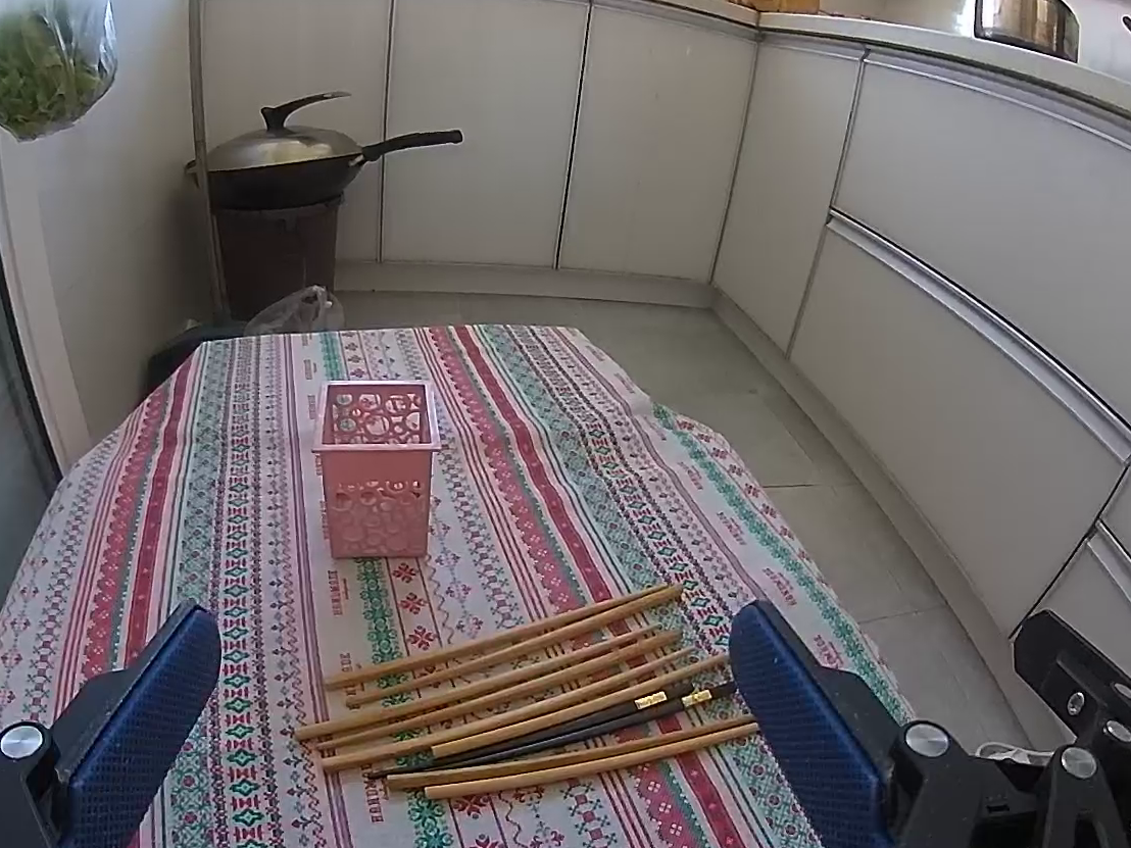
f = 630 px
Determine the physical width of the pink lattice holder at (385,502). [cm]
6.8 centimetres
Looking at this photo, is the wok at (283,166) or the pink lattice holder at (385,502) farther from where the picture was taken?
The wok
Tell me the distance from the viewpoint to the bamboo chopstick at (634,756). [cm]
31.0 centimetres
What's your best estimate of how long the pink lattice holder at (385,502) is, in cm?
12.0 centimetres
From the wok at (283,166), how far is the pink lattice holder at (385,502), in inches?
29.4 inches
